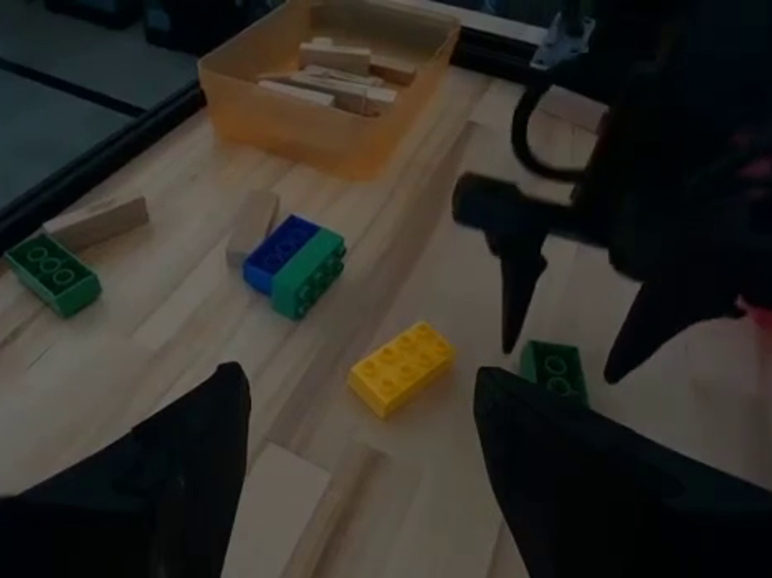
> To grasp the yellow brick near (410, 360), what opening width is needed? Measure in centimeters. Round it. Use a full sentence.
The estimated width of the yellow brick near (410, 360) is 3 cm.
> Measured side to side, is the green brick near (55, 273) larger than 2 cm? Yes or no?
Yes
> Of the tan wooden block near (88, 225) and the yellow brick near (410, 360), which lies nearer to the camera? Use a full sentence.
Of the tan wooden block near (88, 225) and the yellow brick near (410, 360), the camera is closer to the yellow brick.
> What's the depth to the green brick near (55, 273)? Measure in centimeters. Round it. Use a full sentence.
The estimated depth of the green brick near (55, 273) from the camera is 36 cm.
